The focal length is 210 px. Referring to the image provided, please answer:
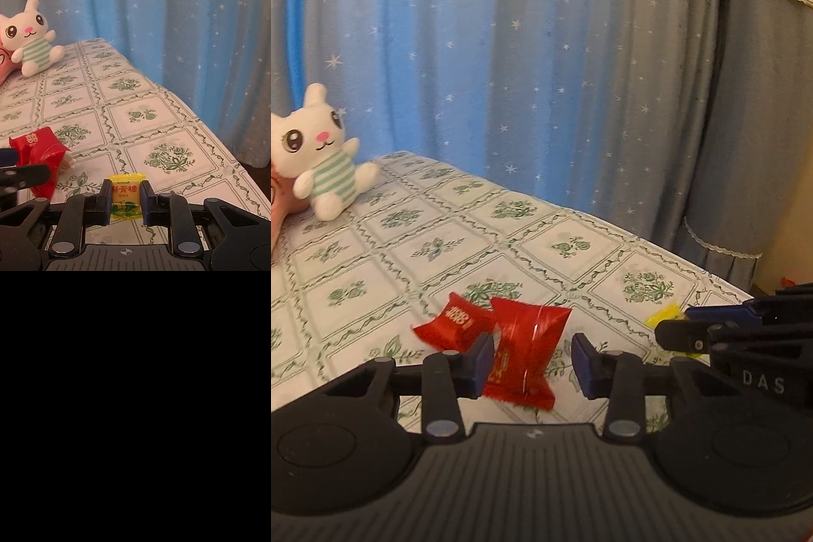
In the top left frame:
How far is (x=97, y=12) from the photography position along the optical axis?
0.613 metres

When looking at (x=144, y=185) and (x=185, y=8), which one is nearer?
(x=144, y=185)

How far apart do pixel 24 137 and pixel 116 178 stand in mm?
158

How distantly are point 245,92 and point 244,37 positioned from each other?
272 mm

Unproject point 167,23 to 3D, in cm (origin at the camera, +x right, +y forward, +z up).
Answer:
(11.3, 67.3, 39.0)

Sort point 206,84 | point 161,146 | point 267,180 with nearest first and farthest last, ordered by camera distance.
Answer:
point 161,146
point 206,84
point 267,180

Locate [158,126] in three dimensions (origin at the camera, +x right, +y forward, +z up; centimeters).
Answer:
(2.9, 27.8, 1.2)

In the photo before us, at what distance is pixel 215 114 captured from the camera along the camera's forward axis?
3.200ft

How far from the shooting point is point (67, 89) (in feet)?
1.220

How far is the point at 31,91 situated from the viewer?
1.270 feet

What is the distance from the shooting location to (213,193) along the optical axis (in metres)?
0.194

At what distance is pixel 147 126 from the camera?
27.8 centimetres

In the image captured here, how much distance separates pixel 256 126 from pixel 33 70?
1002 millimetres

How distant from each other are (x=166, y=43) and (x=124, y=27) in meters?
0.161

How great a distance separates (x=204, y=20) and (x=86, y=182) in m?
0.662

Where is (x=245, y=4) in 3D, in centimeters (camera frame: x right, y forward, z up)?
(42.4, 62.3, 49.2)

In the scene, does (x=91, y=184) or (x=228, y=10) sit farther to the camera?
(x=228, y=10)

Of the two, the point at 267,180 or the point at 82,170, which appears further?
the point at 267,180

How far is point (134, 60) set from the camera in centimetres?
75.0

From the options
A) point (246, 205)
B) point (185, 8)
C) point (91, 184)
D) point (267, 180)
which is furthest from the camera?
point (267, 180)

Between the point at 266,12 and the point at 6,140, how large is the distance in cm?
94.2

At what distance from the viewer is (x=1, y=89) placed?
0.417 meters

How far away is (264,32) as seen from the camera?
68.9 cm
